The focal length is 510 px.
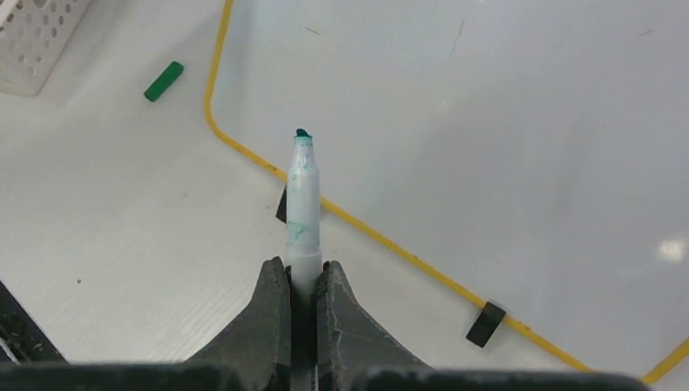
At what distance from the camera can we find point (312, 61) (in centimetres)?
32.9

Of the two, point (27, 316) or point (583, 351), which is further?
point (27, 316)

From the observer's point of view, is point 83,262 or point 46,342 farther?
point 83,262

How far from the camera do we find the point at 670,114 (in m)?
0.25

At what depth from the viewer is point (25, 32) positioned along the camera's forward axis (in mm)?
401

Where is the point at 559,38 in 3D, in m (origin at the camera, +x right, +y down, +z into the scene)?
(0.107, -0.078, 0.261)

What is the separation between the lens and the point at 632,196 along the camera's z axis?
0.27 m

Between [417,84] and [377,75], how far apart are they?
2.6 centimetres

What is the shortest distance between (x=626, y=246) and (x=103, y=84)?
16.70 inches

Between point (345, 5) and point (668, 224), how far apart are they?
0.21 m

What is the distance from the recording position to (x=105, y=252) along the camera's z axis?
1.231 feet

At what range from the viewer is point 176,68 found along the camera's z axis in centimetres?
44.5

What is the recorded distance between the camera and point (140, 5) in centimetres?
48.7

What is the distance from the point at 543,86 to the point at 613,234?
0.09 m

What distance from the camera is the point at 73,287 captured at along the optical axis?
0.36 meters

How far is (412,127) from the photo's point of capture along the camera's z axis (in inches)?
12.29

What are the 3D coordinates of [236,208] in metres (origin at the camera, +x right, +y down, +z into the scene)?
(-0.084, 0.011, 0.390)

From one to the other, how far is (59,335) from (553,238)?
338 millimetres

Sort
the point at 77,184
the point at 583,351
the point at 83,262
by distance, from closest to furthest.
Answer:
1. the point at 583,351
2. the point at 83,262
3. the point at 77,184

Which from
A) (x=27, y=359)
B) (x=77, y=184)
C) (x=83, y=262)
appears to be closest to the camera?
(x=27, y=359)

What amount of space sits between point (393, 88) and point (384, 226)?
0.303ft

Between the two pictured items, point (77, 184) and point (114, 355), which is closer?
point (114, 355)

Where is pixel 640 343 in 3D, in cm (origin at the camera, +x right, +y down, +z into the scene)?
(16.7, 8.4, 29.2)
